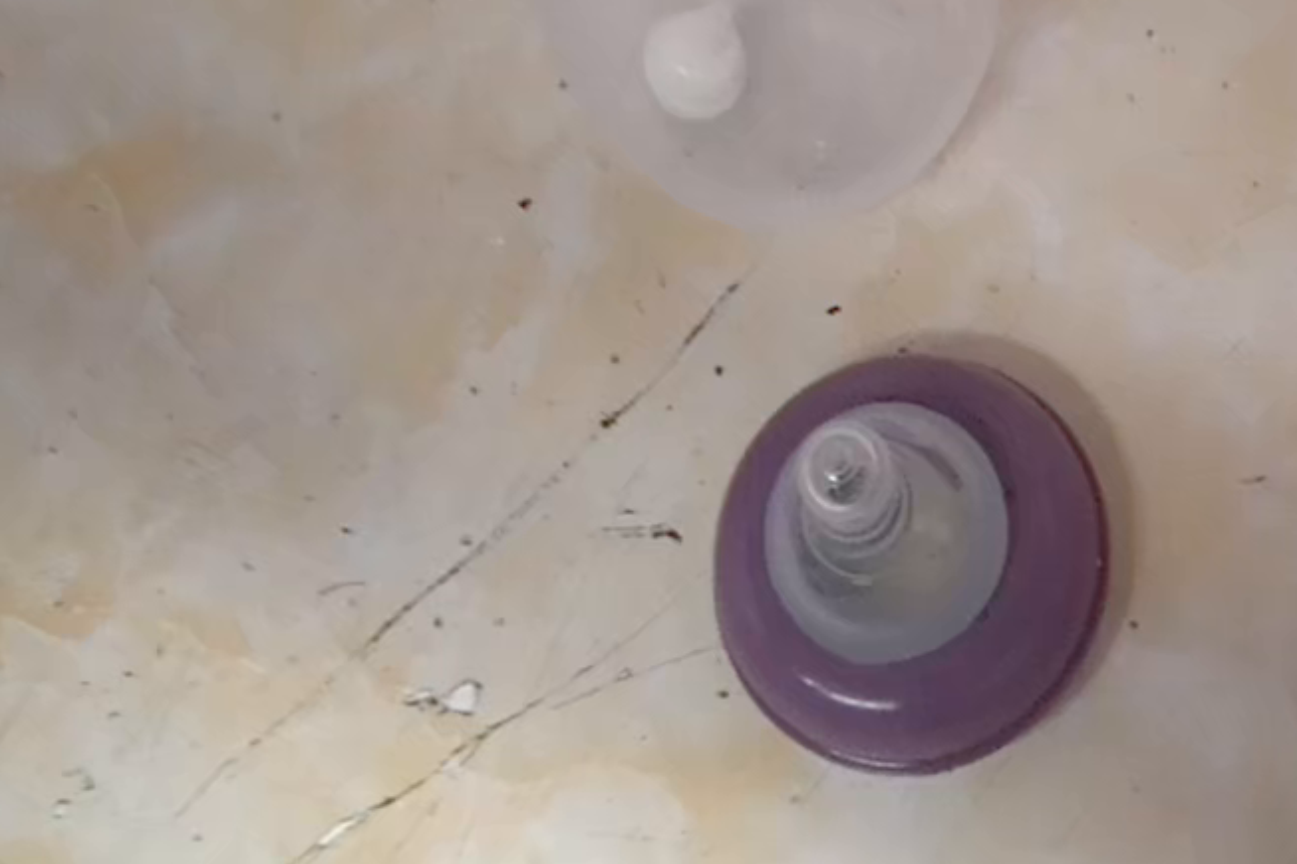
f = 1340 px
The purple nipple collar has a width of 0.064 metres.
